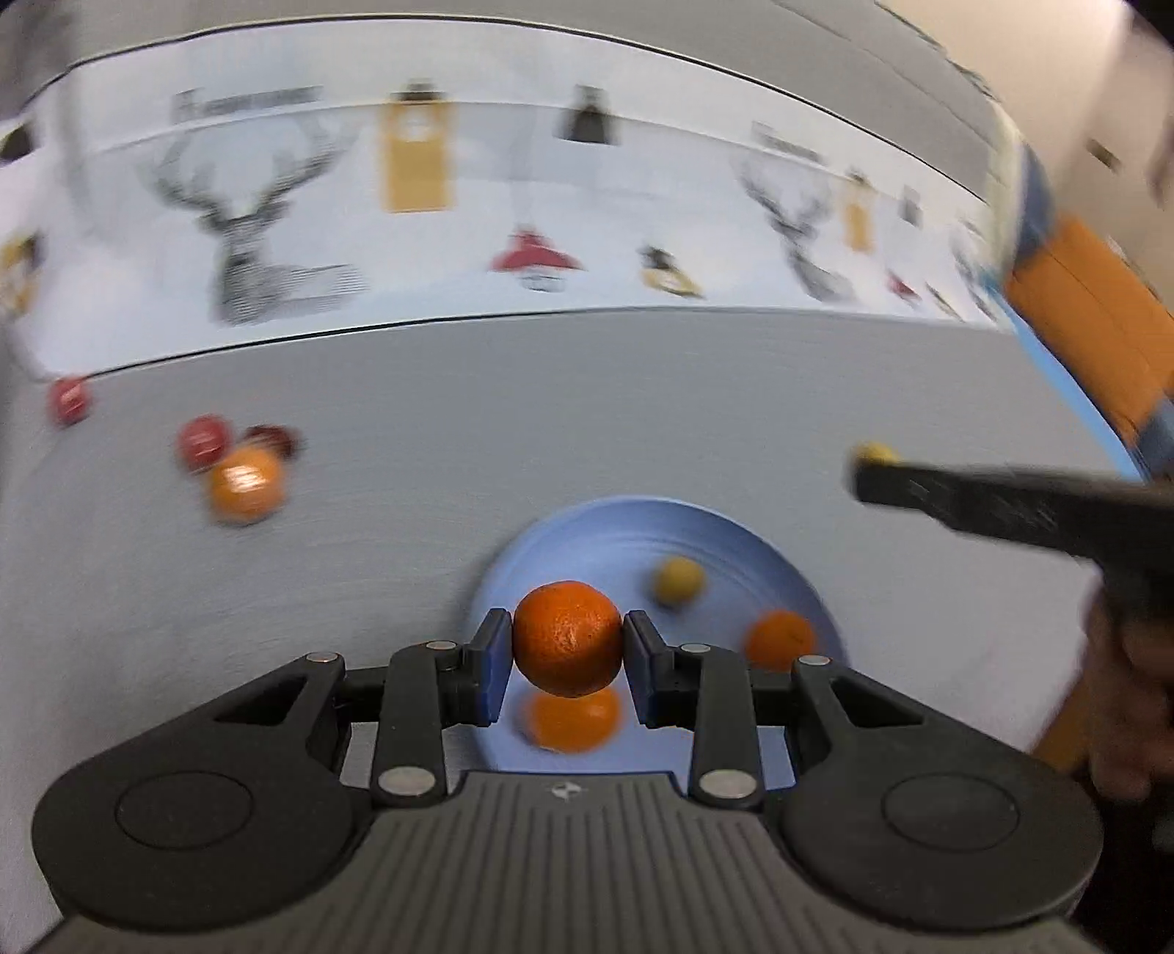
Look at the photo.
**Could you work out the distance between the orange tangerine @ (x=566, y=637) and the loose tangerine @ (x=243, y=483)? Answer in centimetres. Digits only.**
19

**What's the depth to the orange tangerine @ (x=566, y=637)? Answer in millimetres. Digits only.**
142

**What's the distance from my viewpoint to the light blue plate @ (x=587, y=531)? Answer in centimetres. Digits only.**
29

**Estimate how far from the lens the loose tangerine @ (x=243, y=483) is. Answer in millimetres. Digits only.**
237

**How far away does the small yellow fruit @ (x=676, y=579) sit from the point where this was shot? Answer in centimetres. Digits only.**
28

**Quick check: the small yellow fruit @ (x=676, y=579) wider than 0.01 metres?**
yes

